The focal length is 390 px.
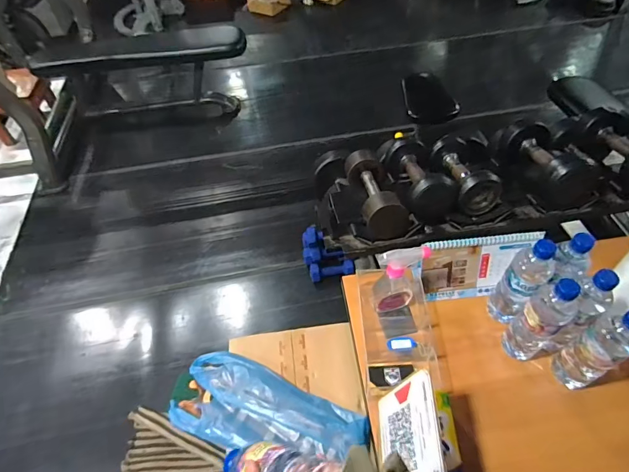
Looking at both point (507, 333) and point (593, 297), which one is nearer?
point (593, 297)

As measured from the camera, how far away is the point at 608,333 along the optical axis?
0.58 meters

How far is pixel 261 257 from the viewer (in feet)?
6.74

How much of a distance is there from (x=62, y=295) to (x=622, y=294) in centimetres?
223.3

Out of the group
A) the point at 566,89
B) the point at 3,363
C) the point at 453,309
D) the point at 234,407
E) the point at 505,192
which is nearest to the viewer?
the point at 234,407

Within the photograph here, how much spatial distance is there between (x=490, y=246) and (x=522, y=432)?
0.34m

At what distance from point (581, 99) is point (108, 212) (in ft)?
9.15

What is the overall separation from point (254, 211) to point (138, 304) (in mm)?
794

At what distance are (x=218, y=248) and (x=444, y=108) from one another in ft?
4.61

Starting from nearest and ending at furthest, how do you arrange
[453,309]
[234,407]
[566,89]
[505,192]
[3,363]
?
[234,407], [453,309], [505,192], [3,363], [566,89]

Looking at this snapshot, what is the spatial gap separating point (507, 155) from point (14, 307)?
2211 mm

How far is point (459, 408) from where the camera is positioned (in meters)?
0.69

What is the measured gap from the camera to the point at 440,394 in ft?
2.10

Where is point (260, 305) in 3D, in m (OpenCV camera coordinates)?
(-0.255, 0.333, 1.884)

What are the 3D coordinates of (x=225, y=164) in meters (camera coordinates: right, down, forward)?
(-0.578, -0.470, 2.615)

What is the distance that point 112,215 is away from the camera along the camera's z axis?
2297 millimetres

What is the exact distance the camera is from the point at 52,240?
2.18 m

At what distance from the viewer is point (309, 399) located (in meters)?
0.76

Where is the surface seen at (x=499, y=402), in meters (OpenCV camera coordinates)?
(0.330, 0.296, 0.683)

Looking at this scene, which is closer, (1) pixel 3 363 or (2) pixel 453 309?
(2) pixel 453 309

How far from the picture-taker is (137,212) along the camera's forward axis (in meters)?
2.34

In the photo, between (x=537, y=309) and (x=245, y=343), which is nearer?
(x=537, y=309)

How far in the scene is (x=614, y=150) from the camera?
3.274 feet
